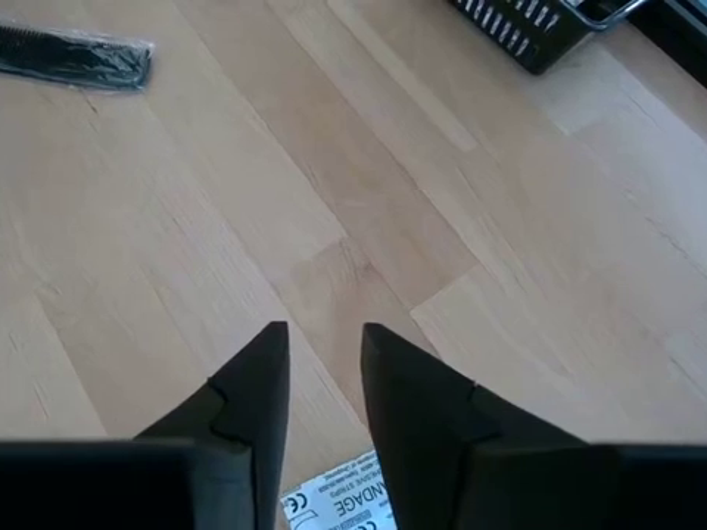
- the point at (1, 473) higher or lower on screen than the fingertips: Lower.
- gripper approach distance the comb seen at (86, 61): 19.1 cm.
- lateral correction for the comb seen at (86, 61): Left.
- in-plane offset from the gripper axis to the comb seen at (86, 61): 12.1 cm to the left, 6.8 cm up.
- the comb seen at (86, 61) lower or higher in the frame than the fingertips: Higher.
